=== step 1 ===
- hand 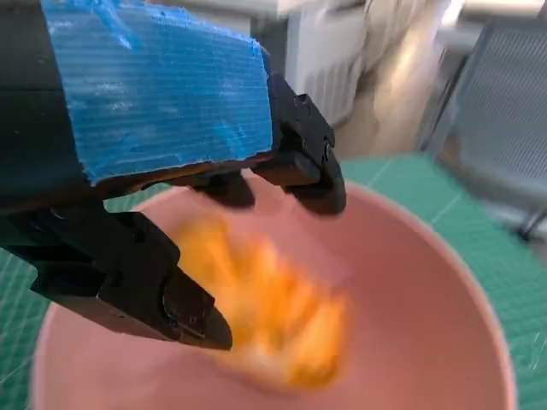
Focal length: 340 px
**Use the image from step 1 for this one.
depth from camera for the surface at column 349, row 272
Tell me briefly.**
Around 23 centimetres.

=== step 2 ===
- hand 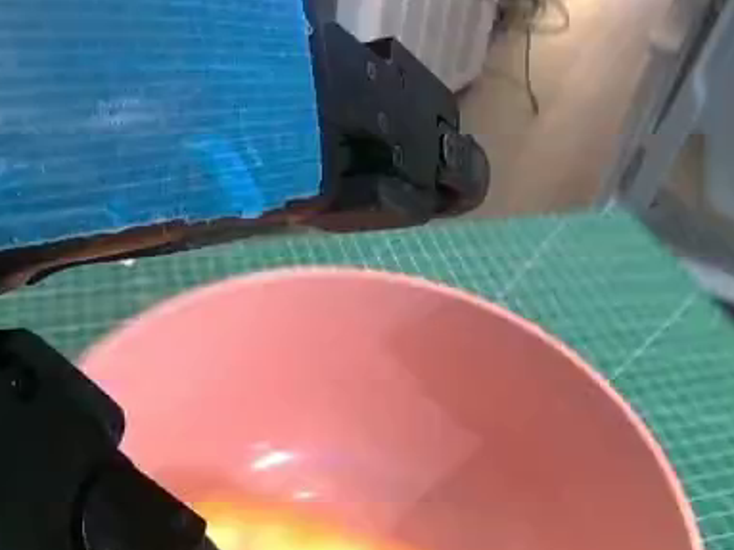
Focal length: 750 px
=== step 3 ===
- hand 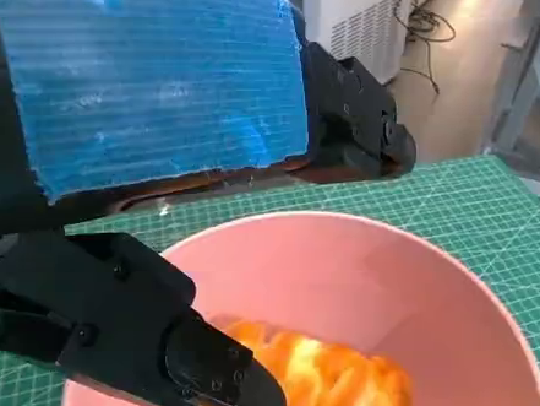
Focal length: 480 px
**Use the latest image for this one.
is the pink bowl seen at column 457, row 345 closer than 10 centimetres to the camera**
no

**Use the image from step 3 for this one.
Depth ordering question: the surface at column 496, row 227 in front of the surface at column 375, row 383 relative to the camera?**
no

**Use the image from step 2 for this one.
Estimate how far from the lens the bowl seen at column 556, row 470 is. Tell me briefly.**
Approximately 28 centimetres.

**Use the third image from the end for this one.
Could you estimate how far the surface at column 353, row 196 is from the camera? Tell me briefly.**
The camera is 23 centimetres from the surface at column 353, row 196.

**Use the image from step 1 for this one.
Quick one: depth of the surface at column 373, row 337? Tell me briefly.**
21 centimetres.

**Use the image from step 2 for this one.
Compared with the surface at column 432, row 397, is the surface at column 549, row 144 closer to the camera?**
no

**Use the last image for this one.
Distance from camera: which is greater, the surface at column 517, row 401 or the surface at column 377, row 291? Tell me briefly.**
The surface at column 377, row 291, I'd say.

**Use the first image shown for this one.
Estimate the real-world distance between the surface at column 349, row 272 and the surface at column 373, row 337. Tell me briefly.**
4 centimetres or so.

